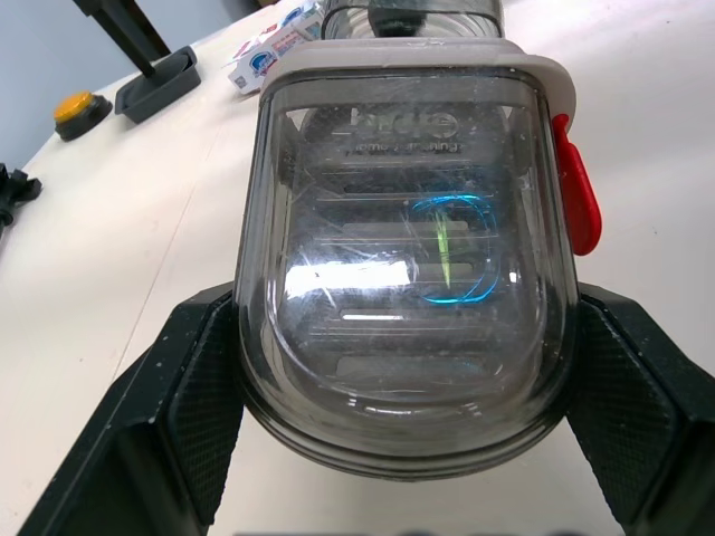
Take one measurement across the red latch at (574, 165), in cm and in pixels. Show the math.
Real size ≈ 3.2 cm
Edge pixels: (565, 115), (590, 252)
Size in the image = sqrt((590 - 565)^2 + (252 - 115)^2) = 139 px
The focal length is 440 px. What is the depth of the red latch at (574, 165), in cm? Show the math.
Distance = focal length * real size / size in the image = 440 * 3.2 / 139 = 10.1 cm
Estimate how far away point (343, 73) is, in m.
0.092
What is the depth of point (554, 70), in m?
0.093
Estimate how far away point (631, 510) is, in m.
0.067
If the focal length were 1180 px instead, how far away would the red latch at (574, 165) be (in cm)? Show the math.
Distance = focal length * real size / size in the image = 1180 * 3.2 / 139 = 27.2 cm
